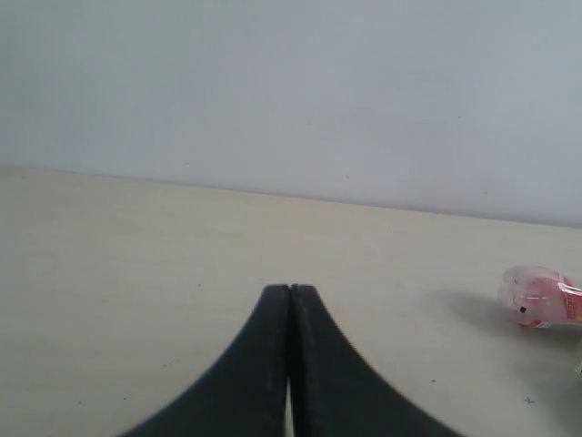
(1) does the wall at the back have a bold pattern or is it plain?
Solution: the wall looks plain, with no bold pattern on it.
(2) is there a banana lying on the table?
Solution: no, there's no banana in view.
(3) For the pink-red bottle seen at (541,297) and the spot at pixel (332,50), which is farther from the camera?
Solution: spot at pixel (332,50)
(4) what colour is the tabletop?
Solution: light beige or tan
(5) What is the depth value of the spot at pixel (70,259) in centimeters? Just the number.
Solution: 47.2
